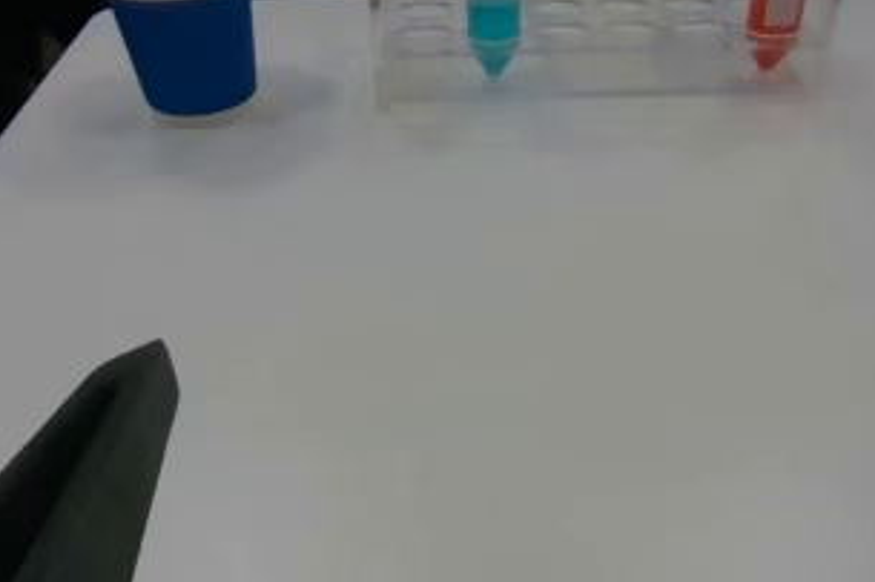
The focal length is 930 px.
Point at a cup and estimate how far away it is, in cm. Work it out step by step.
Pixel: (185, 27)
Opposite edges: (116, 14), (251, 8)
Size in the image = sqrt((251 - 116)**2 + (14 - 8)**2) = 135 px
True size ~ 6.4 cm
Distance from the camera = focal length * true size / size in the image = 930 * 6.4 / 135 = 44.1 cm
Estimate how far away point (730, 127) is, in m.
0.47
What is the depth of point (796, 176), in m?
0.44
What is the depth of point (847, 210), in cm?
41.3
